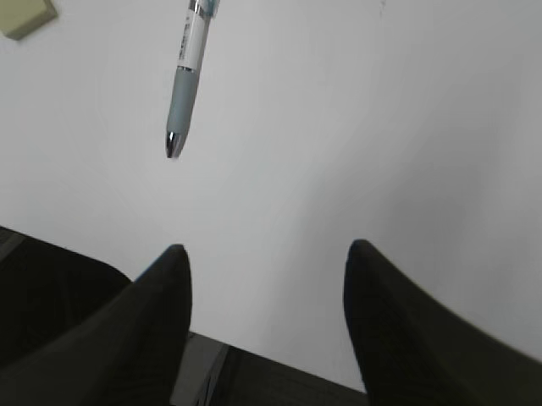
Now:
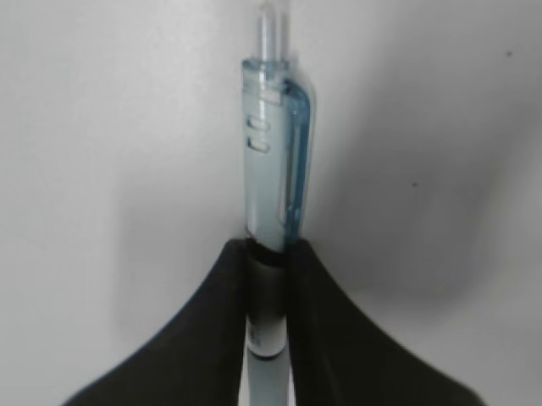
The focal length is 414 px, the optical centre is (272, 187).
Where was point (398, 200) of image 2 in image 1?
out of view
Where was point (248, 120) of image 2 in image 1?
out of view
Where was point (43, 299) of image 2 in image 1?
[77, 46]
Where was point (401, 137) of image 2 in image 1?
out of view
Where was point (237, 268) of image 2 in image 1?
on the gripper
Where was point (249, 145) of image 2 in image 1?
out of view
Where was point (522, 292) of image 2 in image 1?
[307, 53]
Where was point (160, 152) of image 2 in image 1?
out of view
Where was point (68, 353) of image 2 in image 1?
[78, 84]
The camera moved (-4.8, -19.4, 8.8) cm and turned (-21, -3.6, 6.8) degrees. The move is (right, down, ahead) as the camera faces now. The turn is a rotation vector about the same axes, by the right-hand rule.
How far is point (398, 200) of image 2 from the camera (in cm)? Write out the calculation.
In image 1: out of view, so can't triangulate
Depth by eye ≈ 10.4 cm
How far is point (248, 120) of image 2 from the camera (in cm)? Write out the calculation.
In image 1: out of view, so can't triangulate
Depth by eye ≈ 9.5 cm
